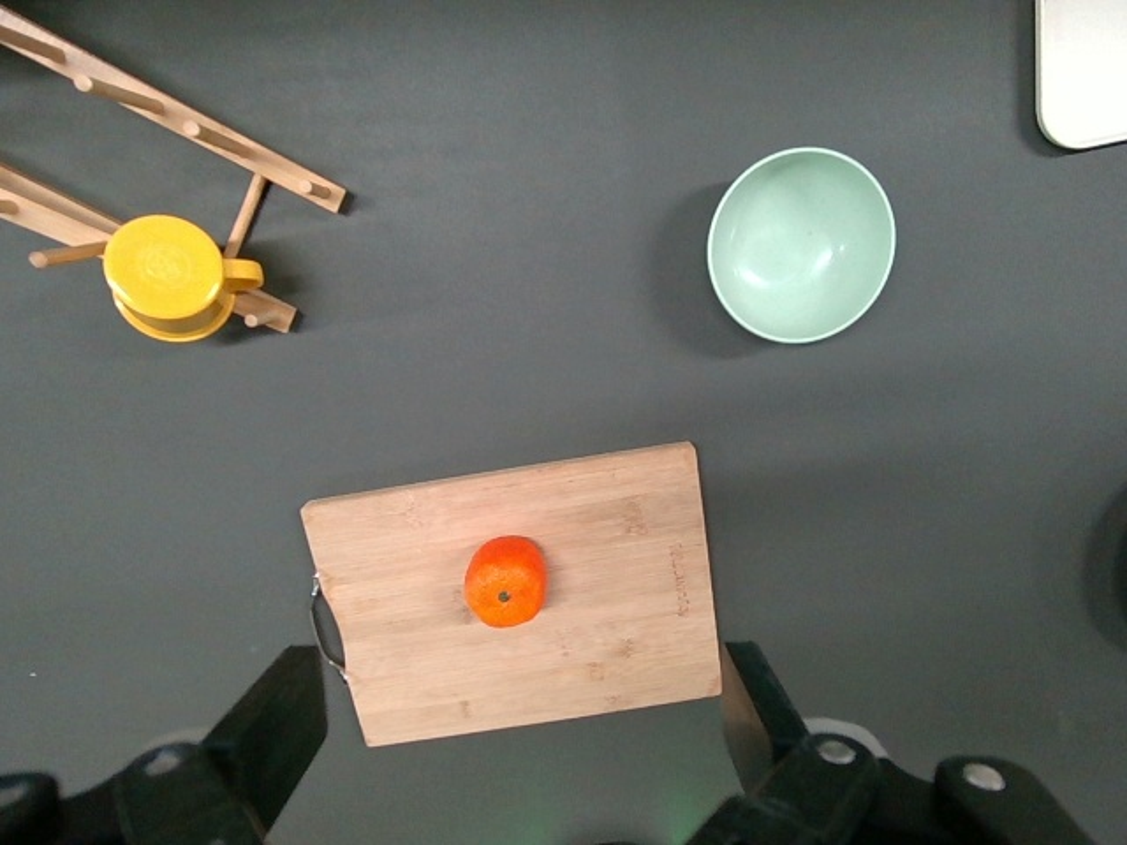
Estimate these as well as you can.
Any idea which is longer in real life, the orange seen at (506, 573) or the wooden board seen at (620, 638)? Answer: the wooden board
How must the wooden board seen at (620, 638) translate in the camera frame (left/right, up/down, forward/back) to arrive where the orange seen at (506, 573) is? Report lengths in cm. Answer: left 9.4 centimeters, up 7.4 centimeters, back 7.6 centimeters
